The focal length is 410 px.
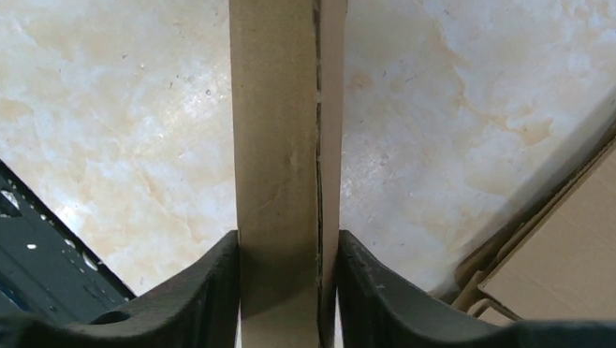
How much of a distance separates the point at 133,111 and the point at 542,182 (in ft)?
0.85

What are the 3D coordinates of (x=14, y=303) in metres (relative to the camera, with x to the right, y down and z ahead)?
(-0.206, 0.091, 0.276)

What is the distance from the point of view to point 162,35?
0.762ft

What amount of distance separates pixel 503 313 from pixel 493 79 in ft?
0.46

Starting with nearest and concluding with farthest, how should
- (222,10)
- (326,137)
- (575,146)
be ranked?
(326,137), (222,10), (575,146)

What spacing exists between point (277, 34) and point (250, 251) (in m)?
0.06

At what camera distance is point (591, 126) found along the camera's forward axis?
0.814 feet

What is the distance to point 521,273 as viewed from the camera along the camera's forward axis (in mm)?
239

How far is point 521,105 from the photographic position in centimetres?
24.4

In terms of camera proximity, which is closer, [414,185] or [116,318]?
[116,318]

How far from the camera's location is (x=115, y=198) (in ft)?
0.85

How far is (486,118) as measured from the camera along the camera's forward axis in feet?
0.81

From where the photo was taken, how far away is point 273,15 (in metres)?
0.10

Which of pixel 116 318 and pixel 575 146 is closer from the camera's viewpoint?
pixel 116 318

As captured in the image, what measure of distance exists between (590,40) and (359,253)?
214 mm

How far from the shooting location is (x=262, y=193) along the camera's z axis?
118 mm

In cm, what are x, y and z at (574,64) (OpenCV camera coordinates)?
(15.5, -6.4, 23.7)

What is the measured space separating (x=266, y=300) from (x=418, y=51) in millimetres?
173

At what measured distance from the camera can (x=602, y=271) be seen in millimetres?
237

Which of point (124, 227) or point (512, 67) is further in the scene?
point (124, 227)

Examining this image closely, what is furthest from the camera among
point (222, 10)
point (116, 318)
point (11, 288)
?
point (11, 288)

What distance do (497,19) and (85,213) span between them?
0.28m

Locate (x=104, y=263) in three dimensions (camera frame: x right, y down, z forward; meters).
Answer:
(-0.140, 0.062, 0.274)
